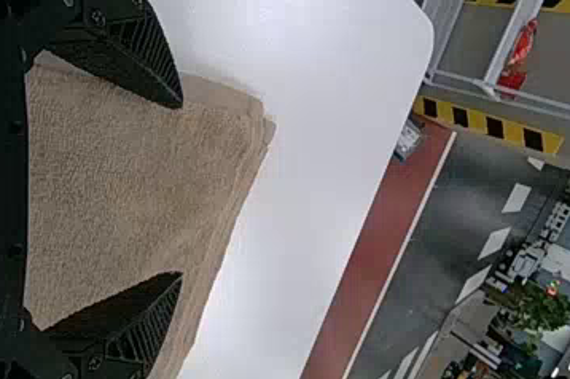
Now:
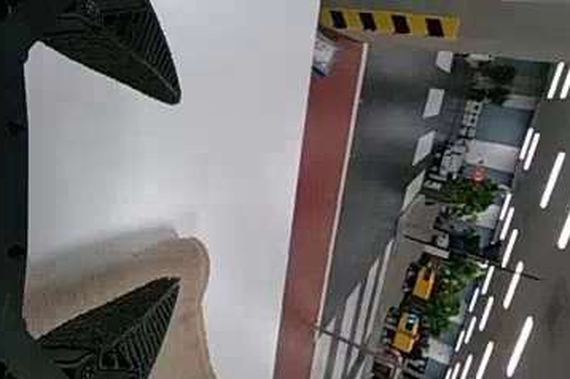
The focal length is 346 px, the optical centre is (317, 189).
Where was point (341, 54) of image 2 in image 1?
[425, 141]
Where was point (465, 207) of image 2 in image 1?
[530, 320]
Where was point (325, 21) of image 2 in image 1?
[417, 109]
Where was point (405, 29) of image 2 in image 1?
[499, 133]
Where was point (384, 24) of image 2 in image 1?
[477, 123]
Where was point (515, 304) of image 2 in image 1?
out of view
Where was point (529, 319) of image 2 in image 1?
out of view
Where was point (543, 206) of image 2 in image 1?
out of view
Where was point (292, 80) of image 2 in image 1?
[335, 237]
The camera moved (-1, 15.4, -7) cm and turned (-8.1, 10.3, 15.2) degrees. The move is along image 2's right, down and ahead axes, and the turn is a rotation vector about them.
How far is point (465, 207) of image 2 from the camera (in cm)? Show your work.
Same point in image 1: (530, 320)
Lens distortion: small
With the camera's turn undone = (530, 320) rotated by (8.1, -10.3, -15.2) degrees = (465, 213)
Shift in y = 213 − 207 = 6 px, too small to triangulate
Depth ≈ 867.6 cm
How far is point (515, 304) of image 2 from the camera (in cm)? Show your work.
Same point in image 1: out of view, so can't triangulate
Depth ≈ 723.4 cm
